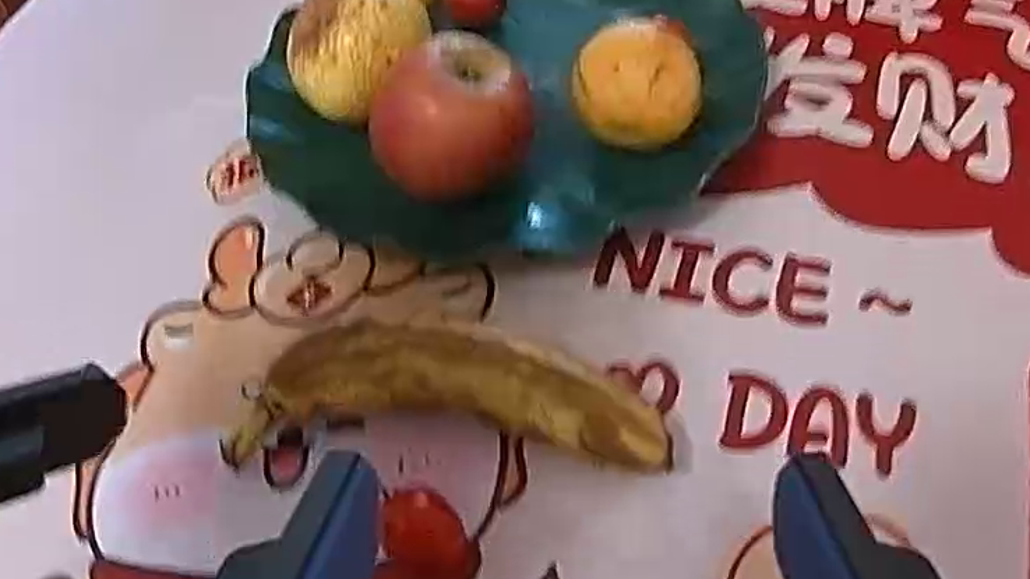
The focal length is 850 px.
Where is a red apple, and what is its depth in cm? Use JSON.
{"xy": [451, 113], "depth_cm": 31.7}
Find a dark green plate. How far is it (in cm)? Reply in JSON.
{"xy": [323, 180], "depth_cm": 35.2}
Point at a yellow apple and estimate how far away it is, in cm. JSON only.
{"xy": [357, 48], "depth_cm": 34.9}
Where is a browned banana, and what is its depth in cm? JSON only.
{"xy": [462, 389], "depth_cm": 27.5}
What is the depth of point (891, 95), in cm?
39.2
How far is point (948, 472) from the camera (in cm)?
27.4
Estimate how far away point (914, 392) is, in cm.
29.4
